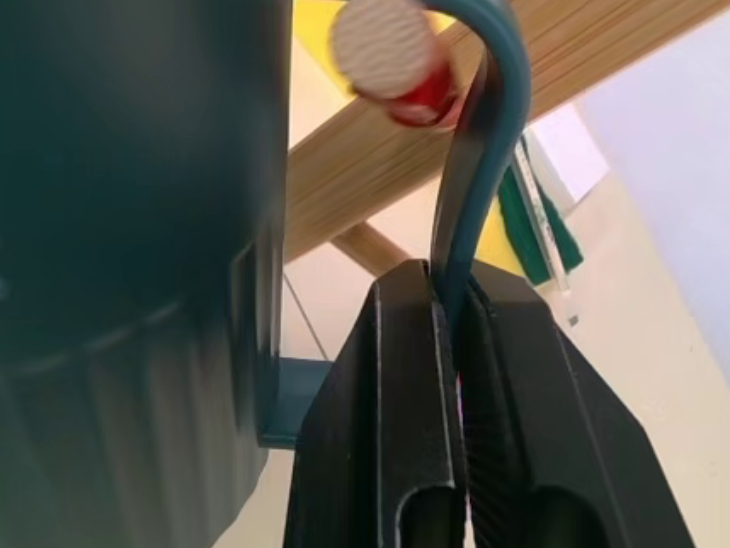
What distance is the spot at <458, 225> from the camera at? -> 8.1 cm
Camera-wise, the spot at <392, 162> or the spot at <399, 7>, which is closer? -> the spot at <399, 7>
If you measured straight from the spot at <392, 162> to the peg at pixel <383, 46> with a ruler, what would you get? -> 6.7 cm
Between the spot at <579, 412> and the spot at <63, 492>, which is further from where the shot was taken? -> the spot at <63, 492>
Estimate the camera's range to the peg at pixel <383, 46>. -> 6.7 cm
